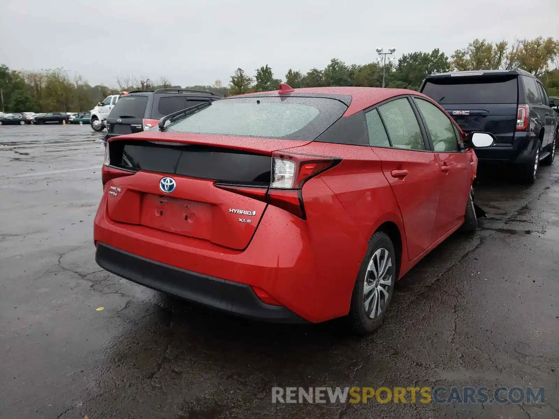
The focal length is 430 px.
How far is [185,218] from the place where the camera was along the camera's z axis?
2461 mm

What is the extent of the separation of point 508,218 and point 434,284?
276 centimetres

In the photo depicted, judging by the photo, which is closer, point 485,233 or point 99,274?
point 99,274

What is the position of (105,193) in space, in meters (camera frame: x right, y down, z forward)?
(-1.18, -0.11, 2.92)

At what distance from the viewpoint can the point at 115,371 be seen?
2.50 metres

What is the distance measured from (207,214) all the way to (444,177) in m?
2.35

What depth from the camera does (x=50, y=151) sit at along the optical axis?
1423cm

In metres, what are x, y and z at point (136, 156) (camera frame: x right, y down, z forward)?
(-0.90, -0.33, 2.71)

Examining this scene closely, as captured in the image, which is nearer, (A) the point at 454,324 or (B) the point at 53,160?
(A) the point at 454,324

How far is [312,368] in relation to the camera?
8.32 ft

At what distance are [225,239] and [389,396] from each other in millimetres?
1223

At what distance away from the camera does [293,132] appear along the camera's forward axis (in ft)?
8.46

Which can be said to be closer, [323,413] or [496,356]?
[323,413]

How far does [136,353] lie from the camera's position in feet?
8.78

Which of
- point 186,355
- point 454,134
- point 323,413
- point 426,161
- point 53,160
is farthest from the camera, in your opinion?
point 53,160

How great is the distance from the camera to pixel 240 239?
227cm

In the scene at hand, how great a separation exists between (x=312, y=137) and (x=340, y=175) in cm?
28

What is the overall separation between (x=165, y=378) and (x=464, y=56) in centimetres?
5680

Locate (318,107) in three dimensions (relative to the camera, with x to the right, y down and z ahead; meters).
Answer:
(0.26, -0.68, 2.88)

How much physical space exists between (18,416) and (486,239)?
467 centimetres

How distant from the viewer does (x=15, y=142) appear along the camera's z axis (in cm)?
1819

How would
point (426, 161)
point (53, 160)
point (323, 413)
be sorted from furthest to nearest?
point (53, 160), point (426, 161), point (323, 413)

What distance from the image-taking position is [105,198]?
291cm
